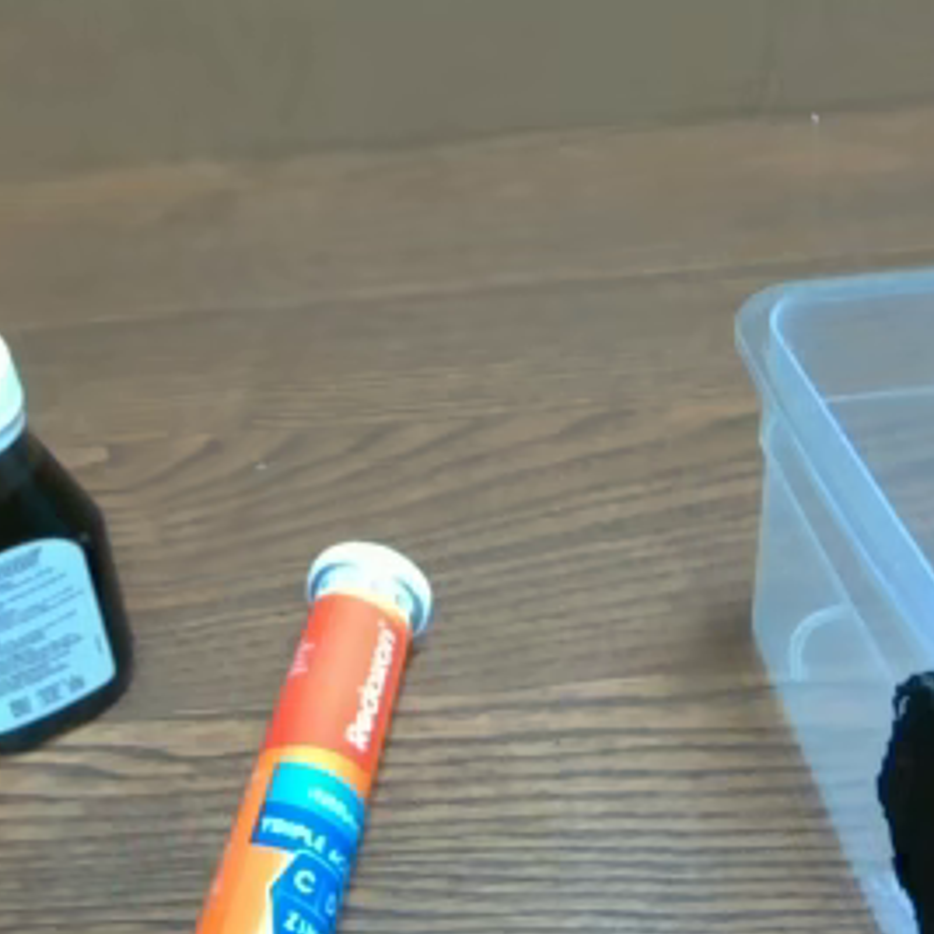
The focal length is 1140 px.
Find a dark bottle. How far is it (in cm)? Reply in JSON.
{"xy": [5, 575], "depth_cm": 26.7}
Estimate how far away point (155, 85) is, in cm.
59.5
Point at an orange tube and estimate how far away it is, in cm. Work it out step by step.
Location: (302, 820)
Opposite edges: (266, 734), (376, 768)
Size in the image = sqrt((376 - 266)^2 + (768 - 734)^2) = 115 px
Real size ≈ 2.6 cm
Depth = focal length * real size / size in the image = 1140 * 2.6 / 115 = 25.8 cm
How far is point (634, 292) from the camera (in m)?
0.466
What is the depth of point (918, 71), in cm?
60.0
